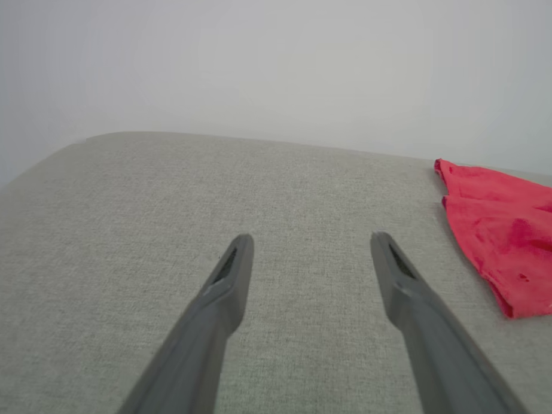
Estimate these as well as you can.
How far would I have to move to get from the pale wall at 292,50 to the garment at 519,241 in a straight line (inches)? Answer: 16.6 inches.
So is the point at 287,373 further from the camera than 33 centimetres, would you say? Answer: No.
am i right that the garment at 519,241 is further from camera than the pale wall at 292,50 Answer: No.
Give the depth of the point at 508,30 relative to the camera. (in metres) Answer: 0.408 metres.
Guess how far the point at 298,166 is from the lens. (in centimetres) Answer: 35.1 centimetres.
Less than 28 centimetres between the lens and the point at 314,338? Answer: Yes.
